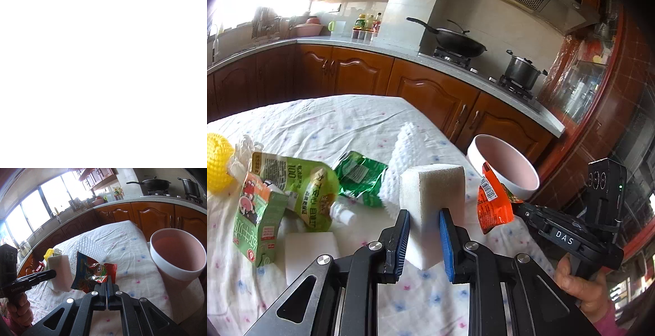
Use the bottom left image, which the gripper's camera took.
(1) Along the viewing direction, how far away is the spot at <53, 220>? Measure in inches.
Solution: Roughly 55.7 inches from the viewpoint.
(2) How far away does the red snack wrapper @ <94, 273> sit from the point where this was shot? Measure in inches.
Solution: It's roughly 5.0 inches from the lens.
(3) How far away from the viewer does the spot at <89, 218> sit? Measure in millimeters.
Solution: Its depth is about 1394 millimeters.
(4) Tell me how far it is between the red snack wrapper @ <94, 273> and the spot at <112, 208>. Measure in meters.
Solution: roughly 1.075 meters
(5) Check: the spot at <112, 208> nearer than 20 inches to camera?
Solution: No.
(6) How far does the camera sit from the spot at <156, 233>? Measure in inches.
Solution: 8.6 inches, roughly.
